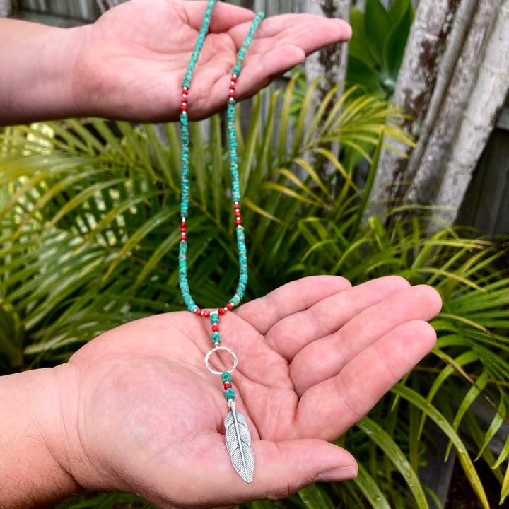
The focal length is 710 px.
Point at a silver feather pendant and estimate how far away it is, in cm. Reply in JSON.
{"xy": [240, 444], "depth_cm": 32.8}
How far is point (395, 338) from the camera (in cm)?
35.0
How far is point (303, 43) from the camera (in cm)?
48.1
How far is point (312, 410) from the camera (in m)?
0.350
